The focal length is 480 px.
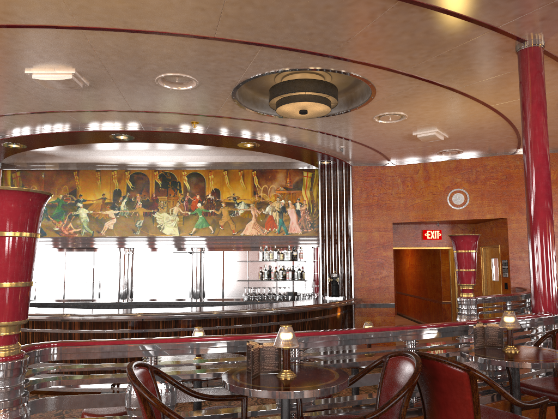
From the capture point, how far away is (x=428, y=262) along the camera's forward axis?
12.7 meters

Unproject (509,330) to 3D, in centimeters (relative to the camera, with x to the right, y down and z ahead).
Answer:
(146, 73, 307)

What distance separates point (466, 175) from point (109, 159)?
680 centimetres

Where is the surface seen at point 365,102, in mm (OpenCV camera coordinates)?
(1037, -1366, 5799)

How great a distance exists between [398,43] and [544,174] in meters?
1.68

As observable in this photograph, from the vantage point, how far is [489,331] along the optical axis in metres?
3.21

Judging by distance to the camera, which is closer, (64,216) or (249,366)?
(249,366)

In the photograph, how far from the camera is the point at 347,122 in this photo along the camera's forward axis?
6.64 meters

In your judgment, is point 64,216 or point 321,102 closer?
point 321,102

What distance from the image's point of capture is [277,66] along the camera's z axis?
4.76m

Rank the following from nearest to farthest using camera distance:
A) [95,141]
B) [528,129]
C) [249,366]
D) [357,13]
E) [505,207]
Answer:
1. [249,366]
2. [357,13]
3. [528,129]
4. [95,141]
5. [505,207]

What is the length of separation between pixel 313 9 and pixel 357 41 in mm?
680

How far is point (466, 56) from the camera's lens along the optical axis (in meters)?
4.54

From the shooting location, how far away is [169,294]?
9.57 m

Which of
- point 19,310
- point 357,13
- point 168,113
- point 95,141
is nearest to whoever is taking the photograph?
point 19,310

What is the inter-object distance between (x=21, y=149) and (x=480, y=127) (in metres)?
7.13

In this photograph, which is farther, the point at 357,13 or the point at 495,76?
the point at 495,76

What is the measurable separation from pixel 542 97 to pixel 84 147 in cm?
747

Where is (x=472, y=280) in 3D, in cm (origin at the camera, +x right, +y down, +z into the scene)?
(233, 77, 583)

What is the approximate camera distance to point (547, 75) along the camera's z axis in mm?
5011

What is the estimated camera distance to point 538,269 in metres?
4.05

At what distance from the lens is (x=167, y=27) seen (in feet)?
13.0

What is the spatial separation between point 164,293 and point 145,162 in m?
2.62
